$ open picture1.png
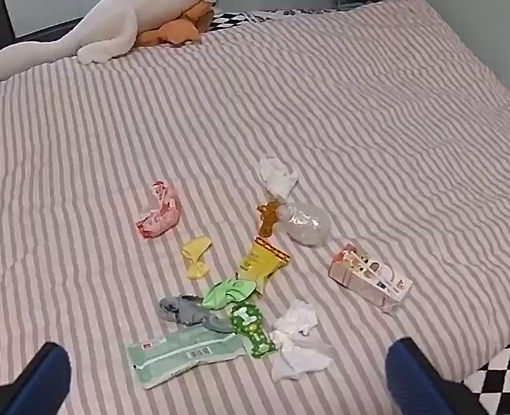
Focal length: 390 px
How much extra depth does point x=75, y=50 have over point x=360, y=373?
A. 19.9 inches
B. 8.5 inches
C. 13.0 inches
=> A. 19.9 inches
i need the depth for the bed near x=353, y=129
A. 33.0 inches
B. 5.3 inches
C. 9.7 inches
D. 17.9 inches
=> A. 33.0 inches
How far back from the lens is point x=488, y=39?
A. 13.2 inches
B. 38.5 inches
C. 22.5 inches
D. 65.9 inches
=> B. 38.5 inches
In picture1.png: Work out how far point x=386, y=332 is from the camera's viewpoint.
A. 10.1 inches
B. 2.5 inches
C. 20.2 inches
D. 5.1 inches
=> C. 20.2 inches
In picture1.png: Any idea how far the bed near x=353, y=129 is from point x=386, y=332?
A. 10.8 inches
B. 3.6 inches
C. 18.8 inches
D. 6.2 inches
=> C. 18.8 inches
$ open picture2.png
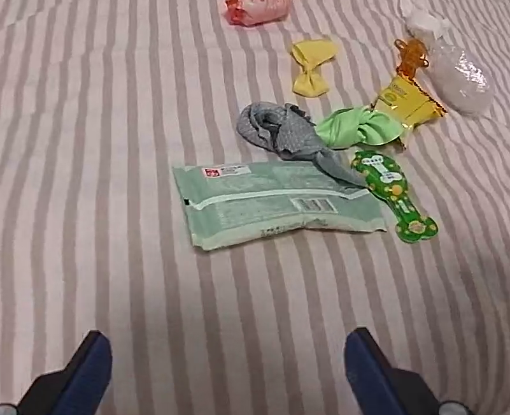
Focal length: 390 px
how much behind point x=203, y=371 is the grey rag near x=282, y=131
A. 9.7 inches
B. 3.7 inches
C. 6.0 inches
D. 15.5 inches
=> B. 3.7 inches
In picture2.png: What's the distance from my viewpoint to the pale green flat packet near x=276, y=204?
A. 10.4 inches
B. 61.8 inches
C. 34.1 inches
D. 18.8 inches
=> A. 10.4 inches
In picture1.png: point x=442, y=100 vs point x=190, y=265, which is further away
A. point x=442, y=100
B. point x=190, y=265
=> A. point x=442, y=100
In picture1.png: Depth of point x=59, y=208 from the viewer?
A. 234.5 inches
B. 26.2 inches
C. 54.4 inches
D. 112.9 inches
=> B. 26.2 inches
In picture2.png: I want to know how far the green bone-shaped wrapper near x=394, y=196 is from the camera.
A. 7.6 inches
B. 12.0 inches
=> B. 12.0 inches
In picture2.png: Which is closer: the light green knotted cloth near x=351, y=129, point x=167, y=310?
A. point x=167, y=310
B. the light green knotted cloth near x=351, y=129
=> A. point x=167, y=310
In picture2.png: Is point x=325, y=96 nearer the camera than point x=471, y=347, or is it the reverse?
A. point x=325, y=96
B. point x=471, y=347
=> B. point x=471, y=347
